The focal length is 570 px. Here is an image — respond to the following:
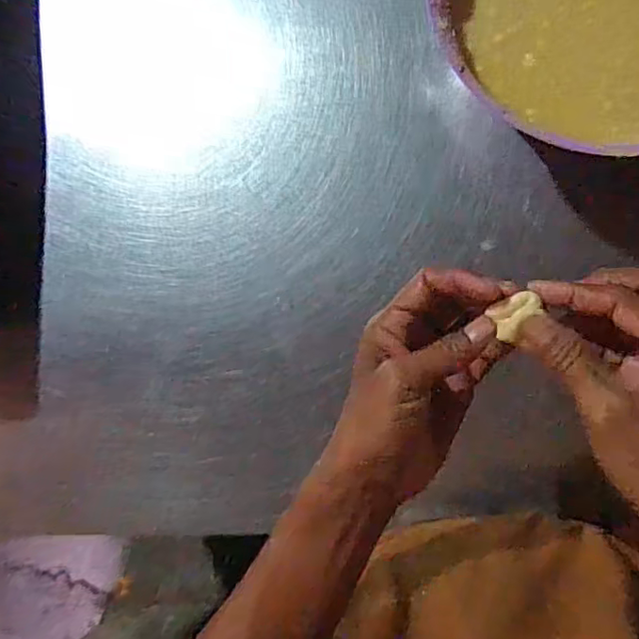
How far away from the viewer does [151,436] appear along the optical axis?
1.934 feet

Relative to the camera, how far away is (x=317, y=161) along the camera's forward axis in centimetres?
53.9

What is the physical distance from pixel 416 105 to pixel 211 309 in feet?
0.900

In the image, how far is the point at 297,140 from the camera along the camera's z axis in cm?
54.5

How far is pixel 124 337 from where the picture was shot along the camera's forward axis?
1.861 feet

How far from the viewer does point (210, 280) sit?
554 mm

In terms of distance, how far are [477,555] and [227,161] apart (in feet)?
1.349

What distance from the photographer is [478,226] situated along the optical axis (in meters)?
0.501

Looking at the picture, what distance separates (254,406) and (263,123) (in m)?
0.276

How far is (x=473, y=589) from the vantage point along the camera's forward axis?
34.6 cm

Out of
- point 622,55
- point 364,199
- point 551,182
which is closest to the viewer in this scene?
point 622,55

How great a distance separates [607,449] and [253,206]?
1.288 feet

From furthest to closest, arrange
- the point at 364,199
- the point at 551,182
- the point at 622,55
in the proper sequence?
the point at 364,199
the point at 551,182
the point at 622,55

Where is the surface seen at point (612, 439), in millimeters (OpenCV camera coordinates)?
(140, 57, 260)

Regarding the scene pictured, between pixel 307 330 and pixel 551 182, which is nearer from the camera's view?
pixel 551 182

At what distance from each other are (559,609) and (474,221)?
1.031 feet

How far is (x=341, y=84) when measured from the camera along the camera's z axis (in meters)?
0.533

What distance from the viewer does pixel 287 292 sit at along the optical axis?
1.807 feet

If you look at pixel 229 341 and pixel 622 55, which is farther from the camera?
pixel 229 341

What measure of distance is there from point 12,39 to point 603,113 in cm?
58.4

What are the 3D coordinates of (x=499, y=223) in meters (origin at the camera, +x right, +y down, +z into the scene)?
(0.165, -0.088, 0.495)

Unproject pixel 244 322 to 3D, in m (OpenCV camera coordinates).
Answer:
(-0.068, 0.000, 0.559)
